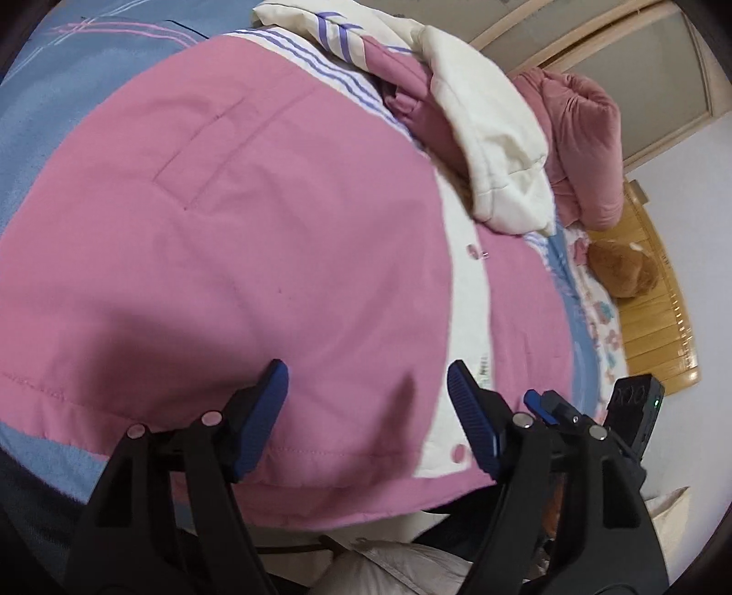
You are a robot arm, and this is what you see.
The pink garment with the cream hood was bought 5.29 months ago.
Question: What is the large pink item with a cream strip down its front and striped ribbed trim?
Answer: A jacket

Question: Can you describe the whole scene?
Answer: A pink jacket with a cream hood and a cream front strip lies spread out on a blue cover, with black gripper fingers reaching in from the bottom. Behind it are a pink sleeve, a fluffy brown object, some floral fabric and a light wooden panel. A pale wall is on the right.

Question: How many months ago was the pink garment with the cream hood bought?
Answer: It was bought 5.29 months ago.

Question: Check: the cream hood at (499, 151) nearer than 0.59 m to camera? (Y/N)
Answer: Y

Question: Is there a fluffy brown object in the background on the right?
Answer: Yes, a fluffy brown object is there on the right.

